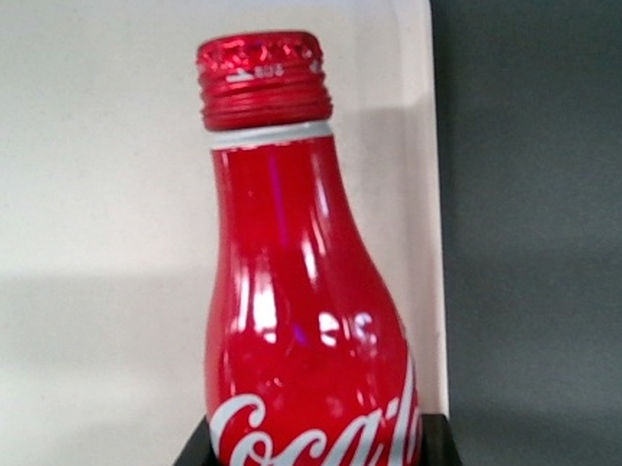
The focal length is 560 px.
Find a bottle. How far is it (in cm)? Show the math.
Location: (308, 364)
Edges: (208, 324), (395, 307)
Apparent size = √((395 − 208)² + (324 − 307)²) = 188 px
Real size ≈ 4.3 cm
Distance = focal length × real size / apparent size = 560 × 4.3 / 188 = 12.8 cm
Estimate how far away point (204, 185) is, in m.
0.189
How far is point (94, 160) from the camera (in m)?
0.191
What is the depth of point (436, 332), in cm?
18.4
